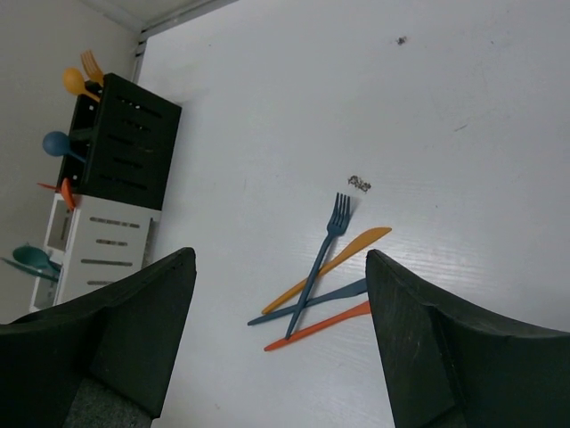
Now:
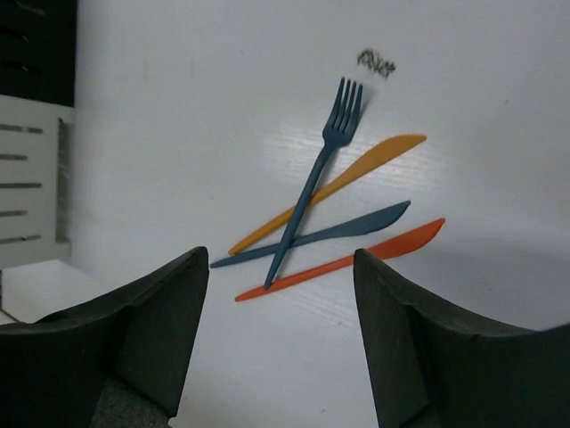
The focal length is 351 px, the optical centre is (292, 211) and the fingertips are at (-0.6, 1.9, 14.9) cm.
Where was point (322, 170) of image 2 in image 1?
[326, 252]
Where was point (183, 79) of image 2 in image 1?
[238, 192]
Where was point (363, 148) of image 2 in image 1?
[353, 236]
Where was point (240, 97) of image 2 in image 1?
[275, 204]
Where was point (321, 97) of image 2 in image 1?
[326, 205]
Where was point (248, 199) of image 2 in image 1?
[277, 273]
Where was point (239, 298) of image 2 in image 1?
[267, 348]
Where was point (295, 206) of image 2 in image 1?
[308, 277]
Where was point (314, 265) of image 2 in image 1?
[321, 319]
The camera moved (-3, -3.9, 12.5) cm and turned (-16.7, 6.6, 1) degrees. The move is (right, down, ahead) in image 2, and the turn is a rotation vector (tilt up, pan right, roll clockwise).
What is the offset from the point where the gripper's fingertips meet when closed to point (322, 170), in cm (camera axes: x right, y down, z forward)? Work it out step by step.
Match in image 1: (326, 252)
Lens distortion: small
Without the rotation = (326, 252) rotated by (16.7, -6.6, -1) degrees = (285, 149)
Shift in x = 285 - 322 = -37 px
Pixels from centre = 285 - 292 = -7 px
Depth = (focal length · move right - pixels from centre · move ahead) / shift = (351 · (-3) - (-7) · 12.5) / (-37) = (-1053 - (-87.5)) / (-37) = -965.5 / (-37) = 26.1 cm
Right of the camera = (x - centre x) · depth / focal length = (322 - 292) · 26.1 / 351 = 2.2 cm
Down from the camera = (y - centre y) · depth / focal length = (170 - 211) · 26.1 / 351 = -3.0 cm
Offset = (right, down, depth) - fingertips = (2.2, -3.0, 26.1) - (-0.6, 1.9, 14.9) = (2.8, -4.9, 11.2) cm
Would closing now pinch that exact spot? no
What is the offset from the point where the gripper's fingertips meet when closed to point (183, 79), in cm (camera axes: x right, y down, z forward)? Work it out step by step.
Match in image 1: (238, 192)
Lens distortion: small
Without the rotation = (238, 192) rotated by (16.7, -6.6, -1) degrees = (189, 84)
Shift in x = 189 - 183 = 6 px, too small to triangulate
Depth ≈ 33.2 cm
Right of the camera ≈ -10.5 cm
Down from the camera ≈ -12.6 cm
Offset = (right, down, depth) - fingertips = (-10.5, -12.6, 33.2) - (-0.6, 1.9, 14.9) = (-9.9, -14.5, 18.3) cm
Would closing now pinch that exact spot? no
